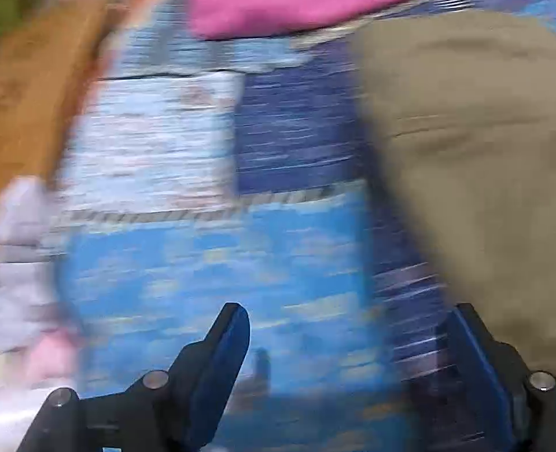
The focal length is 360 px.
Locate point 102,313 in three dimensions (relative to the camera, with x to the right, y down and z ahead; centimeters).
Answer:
(-10.3, 4.9, 18.2)

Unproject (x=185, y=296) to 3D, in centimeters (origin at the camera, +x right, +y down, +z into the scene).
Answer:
(-5.3, 3.9, 19.5)

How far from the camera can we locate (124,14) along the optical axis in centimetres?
48.2

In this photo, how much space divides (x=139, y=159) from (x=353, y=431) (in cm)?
21.4

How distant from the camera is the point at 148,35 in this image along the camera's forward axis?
1.058 feet

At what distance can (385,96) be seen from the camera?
5.55 inches

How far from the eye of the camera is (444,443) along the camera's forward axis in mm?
102

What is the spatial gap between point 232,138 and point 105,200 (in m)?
0.098

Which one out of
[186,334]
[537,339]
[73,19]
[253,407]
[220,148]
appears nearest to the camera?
[537,339]

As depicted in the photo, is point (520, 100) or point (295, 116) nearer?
point (520, 100)

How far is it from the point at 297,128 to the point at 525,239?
169mm

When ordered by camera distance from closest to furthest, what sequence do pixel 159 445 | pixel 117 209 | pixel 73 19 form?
pixel 159 445 → pixel 117 209 → pixel 73 19

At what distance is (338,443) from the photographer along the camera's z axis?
134 mm

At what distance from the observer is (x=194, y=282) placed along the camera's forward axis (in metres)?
0.199

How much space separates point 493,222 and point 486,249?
0.036 feet

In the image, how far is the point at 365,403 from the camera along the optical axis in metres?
0.136

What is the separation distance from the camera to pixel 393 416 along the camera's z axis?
12.7cm

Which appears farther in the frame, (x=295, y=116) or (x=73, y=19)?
(x=73, y=19)

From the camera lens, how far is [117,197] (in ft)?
0.726

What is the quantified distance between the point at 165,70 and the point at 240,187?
15.3 centimetres

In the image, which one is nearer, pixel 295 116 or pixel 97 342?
pixel 97 342

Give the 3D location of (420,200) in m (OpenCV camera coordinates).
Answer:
(0.054, -0.010, 0.128)

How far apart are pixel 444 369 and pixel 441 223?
0.185 ft
